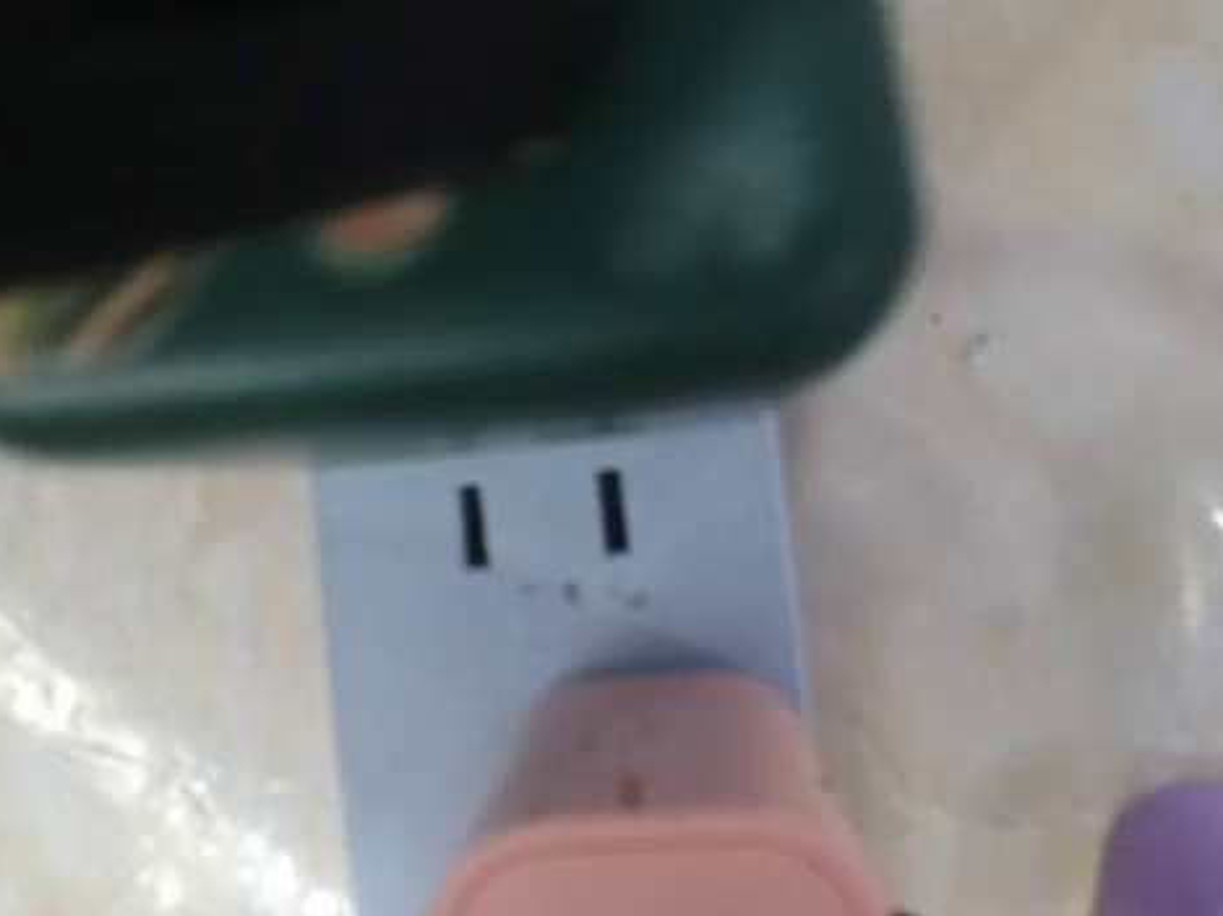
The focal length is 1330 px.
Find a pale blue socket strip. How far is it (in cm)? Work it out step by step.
Pixel: (564, 554)
Edges: (333, 691), (802, 635)
Size in the image = √((802 - 333)² + (691 - 635)²) = 472 px
Actual size ≈ 4.2 cm
Distance = focal length · actual size / size in the image = 1330 · 4.2 / 472 = 11.8 cm
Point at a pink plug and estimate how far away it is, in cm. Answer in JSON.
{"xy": [645, 815], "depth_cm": 7.2}
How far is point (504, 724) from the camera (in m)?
0.11
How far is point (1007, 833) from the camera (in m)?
0.15
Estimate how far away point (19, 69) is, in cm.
4.0
